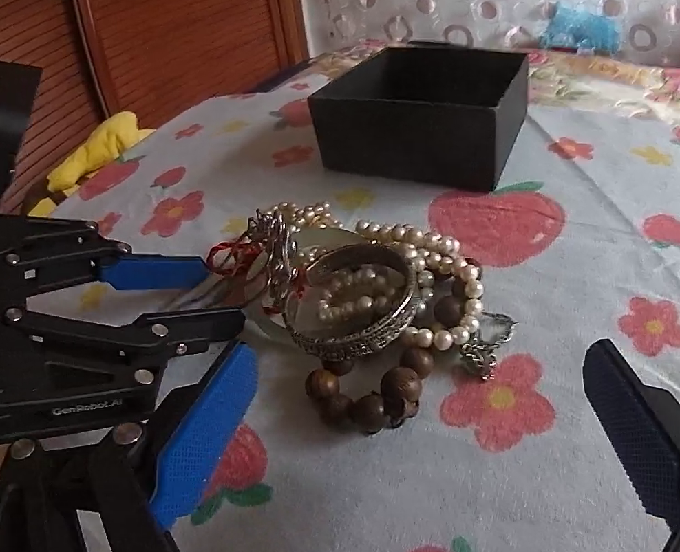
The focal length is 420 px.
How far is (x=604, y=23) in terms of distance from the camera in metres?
1.399

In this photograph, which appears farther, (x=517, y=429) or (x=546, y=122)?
(x=546, y=122)

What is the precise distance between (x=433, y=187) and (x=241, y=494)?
207 mm

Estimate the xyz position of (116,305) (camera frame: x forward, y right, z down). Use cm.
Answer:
(23.9, -14.1, 2.1)

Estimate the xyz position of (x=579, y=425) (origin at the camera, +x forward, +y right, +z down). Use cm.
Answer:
(13.3, 8.6, 5.9)

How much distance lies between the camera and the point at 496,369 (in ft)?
0.527

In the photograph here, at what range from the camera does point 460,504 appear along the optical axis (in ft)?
0.414

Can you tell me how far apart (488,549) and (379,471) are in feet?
0.157

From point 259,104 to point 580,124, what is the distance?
334 millimetres

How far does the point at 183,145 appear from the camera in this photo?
403 millimetres

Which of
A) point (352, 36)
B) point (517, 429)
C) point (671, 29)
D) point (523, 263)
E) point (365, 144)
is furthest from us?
point (352, 36)

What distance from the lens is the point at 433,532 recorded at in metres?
0.121

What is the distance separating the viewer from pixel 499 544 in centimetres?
11.2

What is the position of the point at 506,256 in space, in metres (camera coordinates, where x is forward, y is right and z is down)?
(0.204, 0.085, -0.009)

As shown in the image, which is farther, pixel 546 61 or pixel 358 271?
pixel 546 61

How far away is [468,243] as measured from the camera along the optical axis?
0.712 feet

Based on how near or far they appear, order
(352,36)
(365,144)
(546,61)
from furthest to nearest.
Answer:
(352,36) > (546,61) > (365,144)

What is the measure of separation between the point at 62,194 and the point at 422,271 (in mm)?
650

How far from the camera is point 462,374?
0.163 metres

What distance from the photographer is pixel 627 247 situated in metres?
0.187

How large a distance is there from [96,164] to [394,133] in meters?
0.590

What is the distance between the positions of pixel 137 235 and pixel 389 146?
0.196 m

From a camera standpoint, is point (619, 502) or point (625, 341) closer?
point (619, 502)
